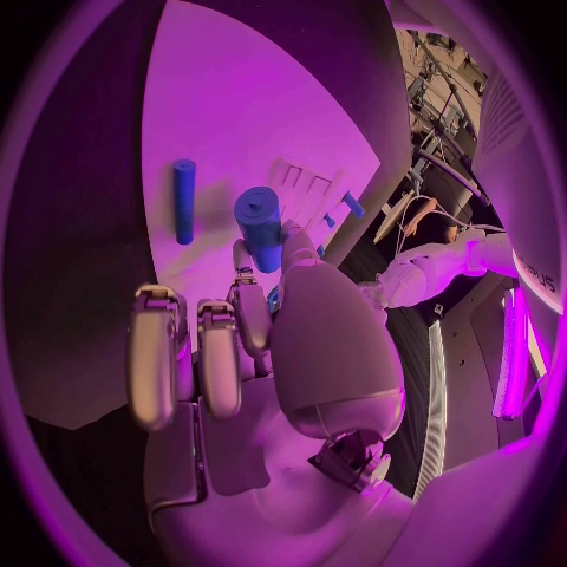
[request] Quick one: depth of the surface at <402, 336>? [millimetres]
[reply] 1546 millimetres
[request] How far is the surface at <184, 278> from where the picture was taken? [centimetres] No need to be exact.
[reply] 15 centimetres
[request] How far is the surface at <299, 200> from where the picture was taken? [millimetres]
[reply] 170 millimetres
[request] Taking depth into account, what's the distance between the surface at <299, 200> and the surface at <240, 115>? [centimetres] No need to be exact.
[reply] 10 centimetres
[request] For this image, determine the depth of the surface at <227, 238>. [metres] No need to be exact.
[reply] 0.16 metres
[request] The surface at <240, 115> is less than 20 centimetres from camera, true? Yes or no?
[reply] Yes
